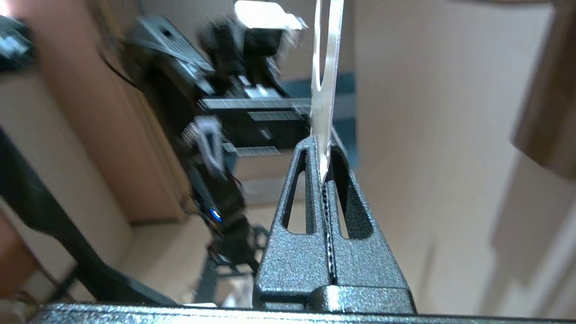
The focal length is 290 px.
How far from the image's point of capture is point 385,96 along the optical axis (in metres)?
0.771

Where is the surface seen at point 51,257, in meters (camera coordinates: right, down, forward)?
(-0.896, 0.347, 1.067)

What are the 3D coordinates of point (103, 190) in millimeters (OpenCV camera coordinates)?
(-859, 116, 1313)

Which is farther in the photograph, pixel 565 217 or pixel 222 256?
pixel 222 256

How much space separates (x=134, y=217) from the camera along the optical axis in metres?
1.450

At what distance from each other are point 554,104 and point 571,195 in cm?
9.0

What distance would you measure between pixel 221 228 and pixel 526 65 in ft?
1.611

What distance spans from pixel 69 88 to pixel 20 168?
129.2cm

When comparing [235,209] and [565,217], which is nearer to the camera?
[565,217]

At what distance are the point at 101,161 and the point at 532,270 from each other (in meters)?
1.511

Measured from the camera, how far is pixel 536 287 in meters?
0.327

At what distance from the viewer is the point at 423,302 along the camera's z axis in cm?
73.2

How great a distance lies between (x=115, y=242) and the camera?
4.335ft

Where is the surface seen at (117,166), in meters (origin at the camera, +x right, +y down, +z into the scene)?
(-0.798, 0.009, 1.321)

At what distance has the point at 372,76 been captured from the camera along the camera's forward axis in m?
0.869

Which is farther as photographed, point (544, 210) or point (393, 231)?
point (393, 231)

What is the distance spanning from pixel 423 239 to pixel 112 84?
1286mm

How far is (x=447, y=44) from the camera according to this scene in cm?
42.5

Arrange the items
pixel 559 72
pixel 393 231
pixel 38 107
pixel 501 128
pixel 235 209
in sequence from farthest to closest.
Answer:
pixel 38 107, pixel 393 231, pixel 235 209, pixel 501 128, pixel 559 72

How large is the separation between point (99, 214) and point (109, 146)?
0.310 meters

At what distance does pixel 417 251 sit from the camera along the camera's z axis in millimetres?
716

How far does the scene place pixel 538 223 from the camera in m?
0.307

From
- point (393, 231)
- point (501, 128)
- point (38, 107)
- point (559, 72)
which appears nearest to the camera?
point (559, 72)
